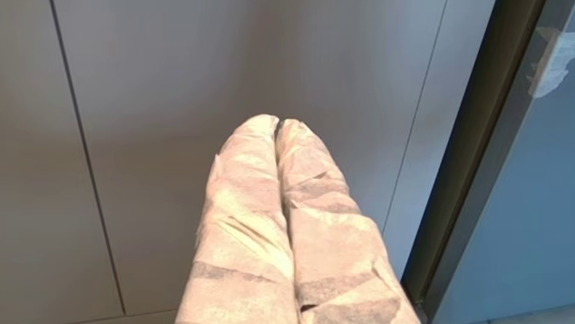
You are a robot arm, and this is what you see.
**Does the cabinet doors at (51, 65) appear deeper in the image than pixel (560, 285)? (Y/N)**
N.

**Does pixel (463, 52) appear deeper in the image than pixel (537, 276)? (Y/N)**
N.

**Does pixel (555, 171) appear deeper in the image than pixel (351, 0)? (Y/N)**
Y.

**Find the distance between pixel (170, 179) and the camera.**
~0.828 metres.

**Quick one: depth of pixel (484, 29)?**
~0.797 metres.

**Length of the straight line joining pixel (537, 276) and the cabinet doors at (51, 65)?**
~0.919 metres.

